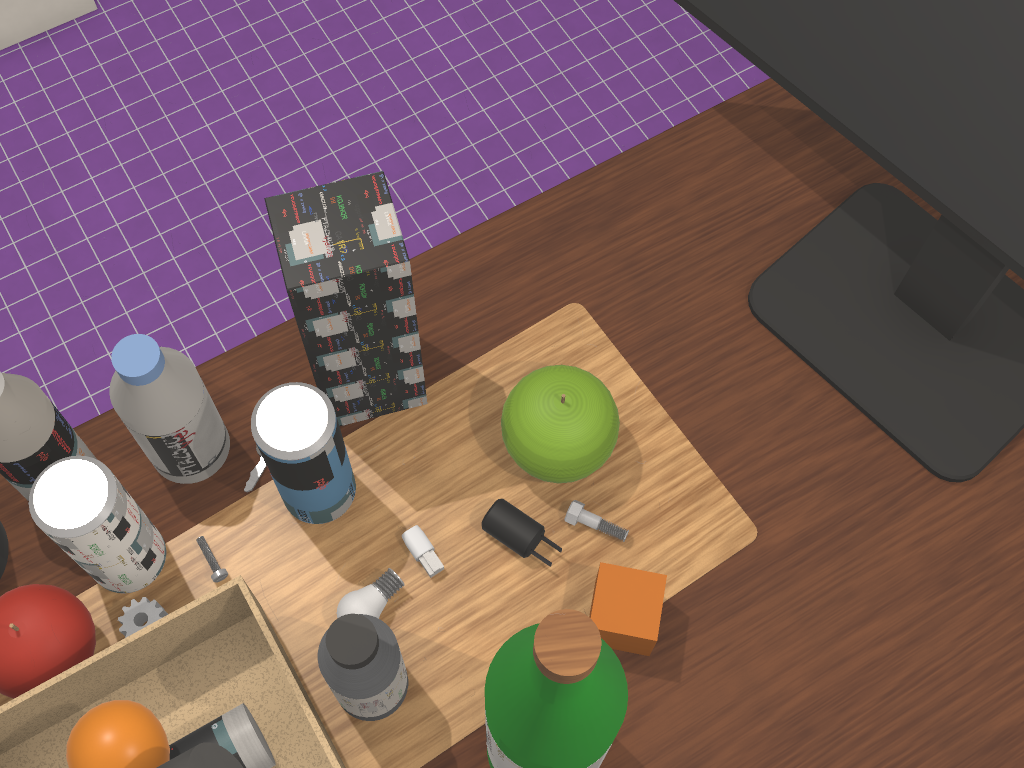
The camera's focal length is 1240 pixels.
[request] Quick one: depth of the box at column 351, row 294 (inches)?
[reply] 29.7 inches
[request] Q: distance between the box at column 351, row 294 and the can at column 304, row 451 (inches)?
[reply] 4.0 inches
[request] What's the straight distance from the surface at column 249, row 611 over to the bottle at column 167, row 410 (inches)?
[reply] 6.0 inches
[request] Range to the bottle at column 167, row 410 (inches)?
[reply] 31.6 inches
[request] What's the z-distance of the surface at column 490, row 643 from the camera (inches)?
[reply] 33.7 inches
